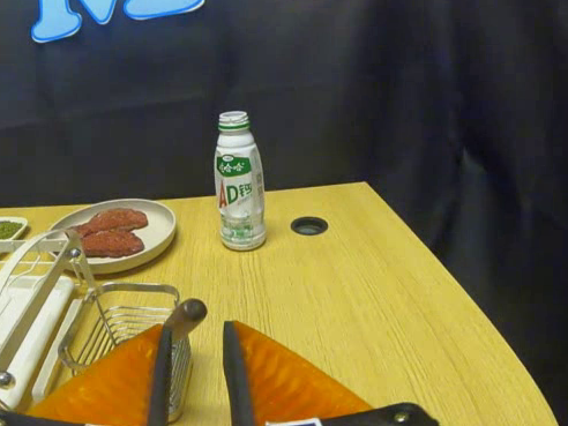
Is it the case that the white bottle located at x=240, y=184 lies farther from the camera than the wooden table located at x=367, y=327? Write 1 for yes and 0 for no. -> 1
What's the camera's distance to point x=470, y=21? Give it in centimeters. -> Depth: 58.9 cm.
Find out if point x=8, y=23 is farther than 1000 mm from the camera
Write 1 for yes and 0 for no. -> 0
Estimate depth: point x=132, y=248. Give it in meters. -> I'd estimate 0.483 m.
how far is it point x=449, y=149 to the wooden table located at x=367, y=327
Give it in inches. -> Straight line: 22.0 in.
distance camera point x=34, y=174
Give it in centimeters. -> 64.1 cm or so.
